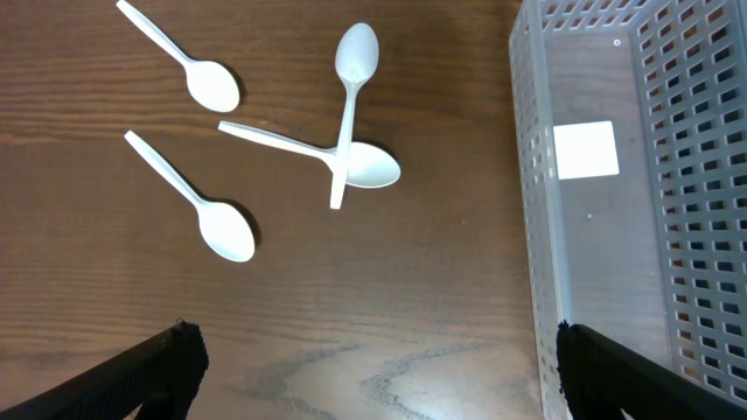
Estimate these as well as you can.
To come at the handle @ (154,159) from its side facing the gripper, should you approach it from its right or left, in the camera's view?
right
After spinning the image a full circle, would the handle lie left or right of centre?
left
